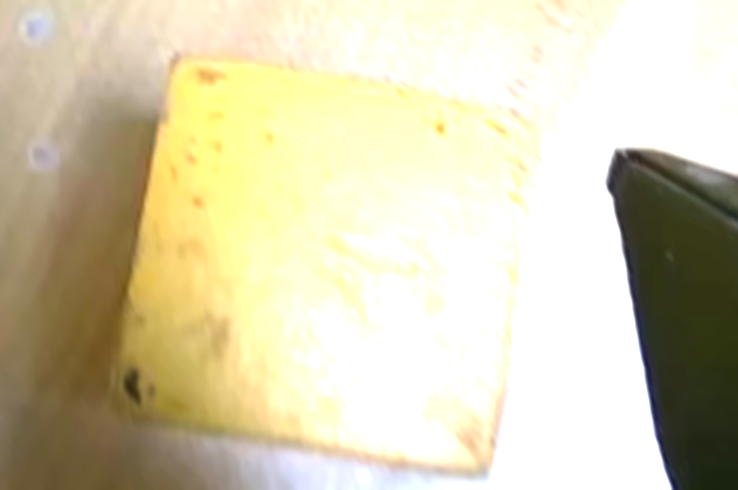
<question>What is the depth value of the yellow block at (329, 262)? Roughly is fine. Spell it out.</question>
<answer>Five inches</answer>
